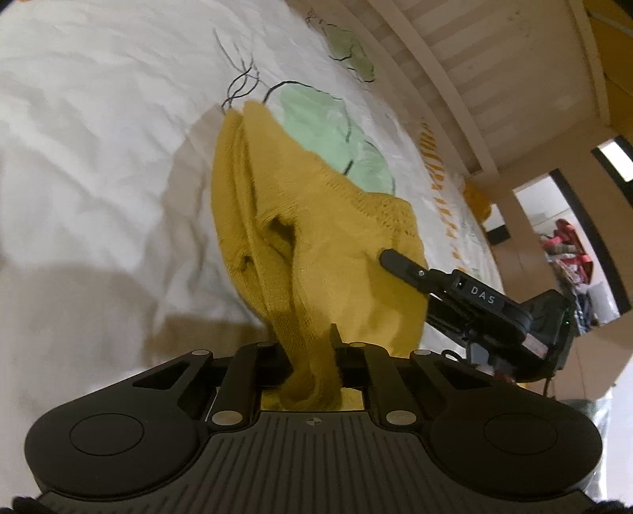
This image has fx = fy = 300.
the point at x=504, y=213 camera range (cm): 108
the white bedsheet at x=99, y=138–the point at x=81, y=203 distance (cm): 4
